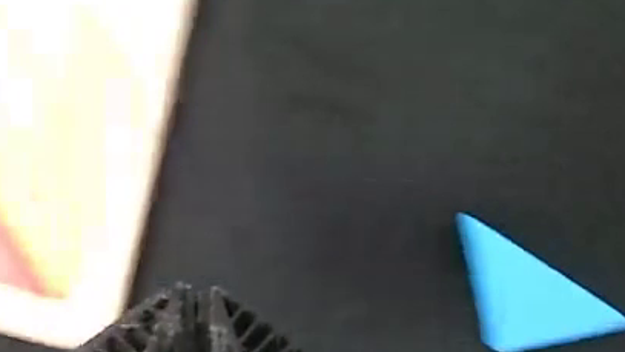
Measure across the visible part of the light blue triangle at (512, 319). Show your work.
Real span ≈ 2.5 cm
Endpoints: (493, 350), (548, 265)
Span in pixels = √((548 − 493)² + (350 − 265)²) = 101 px
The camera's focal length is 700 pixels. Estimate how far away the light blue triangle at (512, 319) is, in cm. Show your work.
Depth = focal length × real span / span in pixels = 700 × 2.5 / 101 = 17.3 cm
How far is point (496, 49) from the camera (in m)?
0.175
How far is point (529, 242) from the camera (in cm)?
18.0
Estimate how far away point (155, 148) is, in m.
0.172
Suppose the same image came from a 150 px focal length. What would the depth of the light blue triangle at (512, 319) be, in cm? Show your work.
Depth = focal length × real span / span in pixels = 150 × 2.5 / 101 = 3.7 cm
